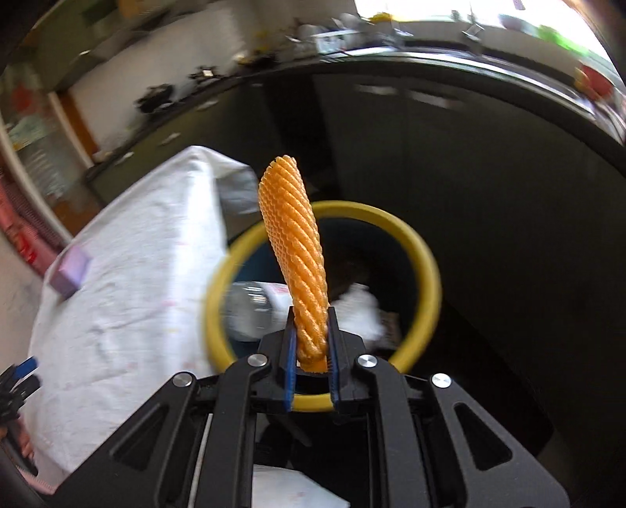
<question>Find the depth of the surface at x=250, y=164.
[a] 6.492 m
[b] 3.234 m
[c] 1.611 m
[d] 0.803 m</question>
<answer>[c]</answer>
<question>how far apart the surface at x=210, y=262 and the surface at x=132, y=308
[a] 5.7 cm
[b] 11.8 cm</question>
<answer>[b]</answer>
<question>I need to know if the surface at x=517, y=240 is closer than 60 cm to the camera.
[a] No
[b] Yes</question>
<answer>[b]</answer>
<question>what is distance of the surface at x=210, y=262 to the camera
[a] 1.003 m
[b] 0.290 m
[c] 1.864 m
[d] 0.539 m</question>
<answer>[b]</answer>
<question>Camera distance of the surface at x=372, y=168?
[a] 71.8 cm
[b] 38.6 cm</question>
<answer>[a]</answer>
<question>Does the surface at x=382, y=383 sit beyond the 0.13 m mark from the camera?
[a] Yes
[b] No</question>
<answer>[b]</answer>
